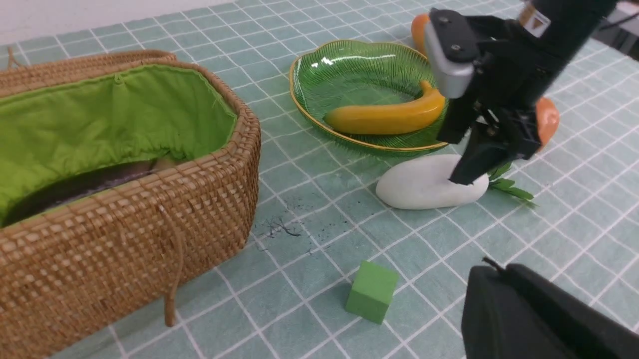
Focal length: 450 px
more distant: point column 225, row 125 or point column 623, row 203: Point column 623, row 203.
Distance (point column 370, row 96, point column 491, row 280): 58.2 cm.
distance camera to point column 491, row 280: 10.5 cm.
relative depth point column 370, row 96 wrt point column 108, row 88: 26.3 cm.
